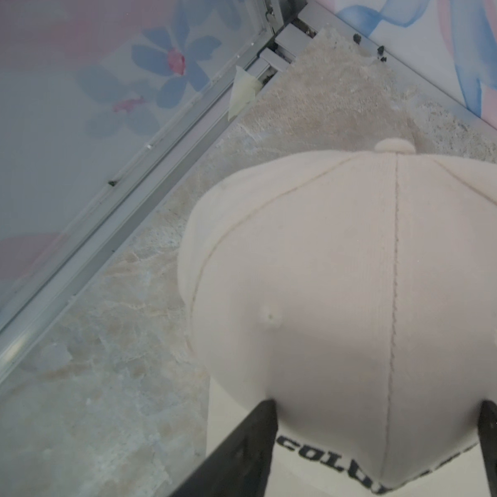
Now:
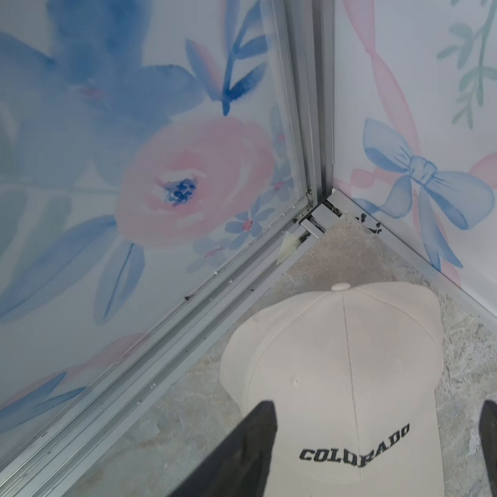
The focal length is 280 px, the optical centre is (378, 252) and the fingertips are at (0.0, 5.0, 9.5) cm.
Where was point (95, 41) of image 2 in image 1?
out of view
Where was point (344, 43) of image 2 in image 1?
out of view
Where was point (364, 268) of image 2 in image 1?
[362, 110]
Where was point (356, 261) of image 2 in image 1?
[349, 100]
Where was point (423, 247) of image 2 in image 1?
[454, 74]
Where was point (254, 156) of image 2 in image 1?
out of view
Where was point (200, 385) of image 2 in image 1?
[126, 291]
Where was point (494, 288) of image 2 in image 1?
out of view
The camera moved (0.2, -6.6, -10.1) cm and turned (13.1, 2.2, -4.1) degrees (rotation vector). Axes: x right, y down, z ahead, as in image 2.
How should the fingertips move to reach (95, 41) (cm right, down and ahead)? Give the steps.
Same point in image 1: out of view, so can't triangulate
Depth ≈ 14.3 cm
Right of the camera ≈ -14.5 cm
Down from the camera ≈ -10.1 cm
Offset = (right, down, depth) - fingertips = (-14.5, -10.1, 14.3) - (0.0, 5.0, 9.5) = (-14.5, -15.1, 4.8) cm
Between the fingers? no
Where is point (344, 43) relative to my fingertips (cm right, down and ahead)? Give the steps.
Same point in image 1: out of view, so can't triangulate
Depth ≈ 22.6 cm
Right of the camera ≈ -2.7 cm
Down from the camera ≈ -15.8 cm
Offset = (right, down, depth) - fingertips = (-2.7, -15.8, 22.6) - (0.0, 5.0, 9.5) = (-2.7, -20.8, 13.1) cm
Between the fingers? no
